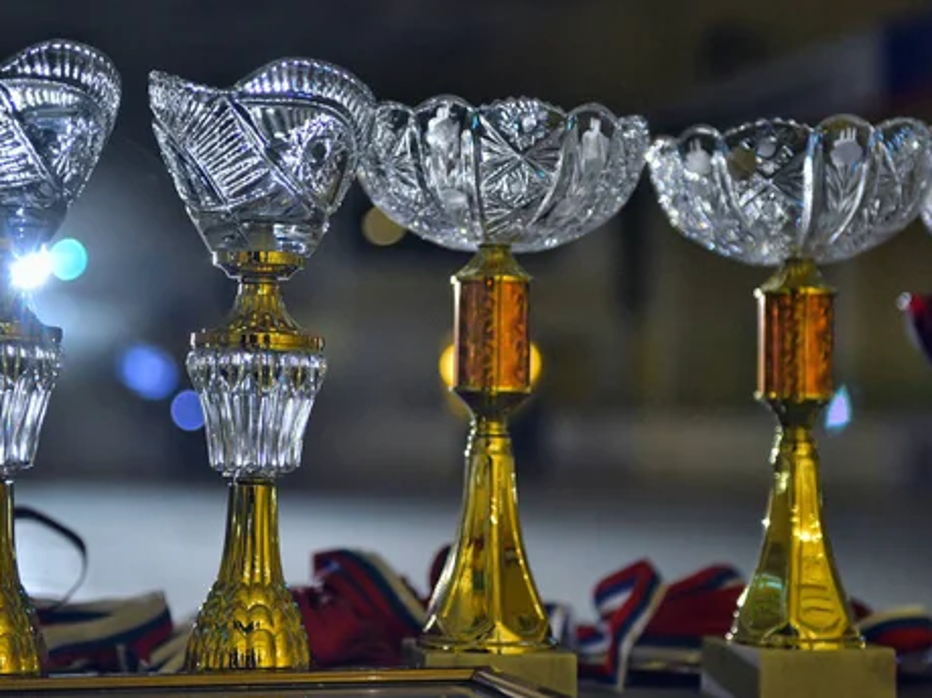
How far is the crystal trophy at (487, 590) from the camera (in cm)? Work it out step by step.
Edges: (521, 96), (442, 667)
Real span ≈ 29.9 cm
Span in pixels = sqrt((521 - 442)^2 + (667 - 96)^2) = 576 px
Focal length ≈ 3800 px
Depth = focal length * real span / span in pixels = 3800 * 29.9 / 576 = 197.3 cm
